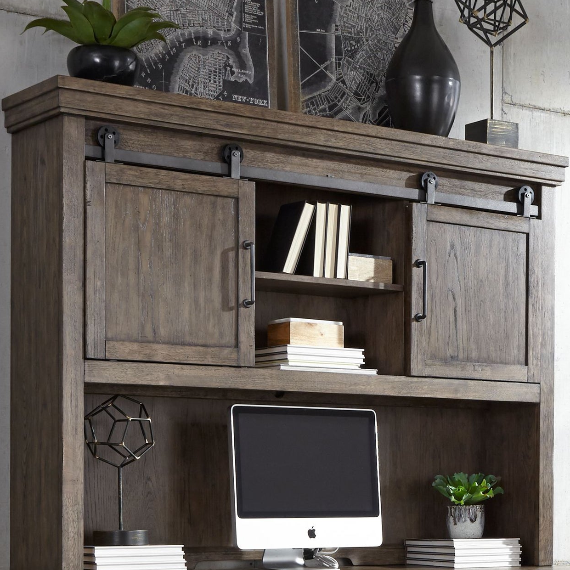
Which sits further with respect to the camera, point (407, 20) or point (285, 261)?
point (407, 20)

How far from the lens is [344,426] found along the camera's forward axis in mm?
5612

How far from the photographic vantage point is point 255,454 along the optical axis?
5.29 m

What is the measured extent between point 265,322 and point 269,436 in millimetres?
518

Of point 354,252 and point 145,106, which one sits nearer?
point 145,106

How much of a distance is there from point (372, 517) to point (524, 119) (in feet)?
6.60

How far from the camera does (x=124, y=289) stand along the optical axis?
15.8 ft

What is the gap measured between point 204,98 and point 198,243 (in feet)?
1.56

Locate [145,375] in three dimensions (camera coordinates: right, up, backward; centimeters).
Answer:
(-37, -24, -480)

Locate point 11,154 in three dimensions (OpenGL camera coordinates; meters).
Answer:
(-0.77, 0.37, -5.15)

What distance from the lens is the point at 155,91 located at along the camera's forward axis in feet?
16.0

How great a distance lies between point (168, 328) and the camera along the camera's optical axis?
4894 millimetres

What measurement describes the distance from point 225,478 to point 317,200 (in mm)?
983

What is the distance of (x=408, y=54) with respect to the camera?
5825mm

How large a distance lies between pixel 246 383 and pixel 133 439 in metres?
0.42

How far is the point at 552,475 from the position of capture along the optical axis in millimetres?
6030

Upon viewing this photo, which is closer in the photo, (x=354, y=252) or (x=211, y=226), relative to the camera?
(x=211, y=226)

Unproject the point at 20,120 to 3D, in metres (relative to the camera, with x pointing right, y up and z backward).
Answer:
(-0.72, 0.45, -4.98)

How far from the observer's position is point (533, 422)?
5.98 metres

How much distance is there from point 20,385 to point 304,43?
1.67 meters

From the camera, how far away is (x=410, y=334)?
5.54m
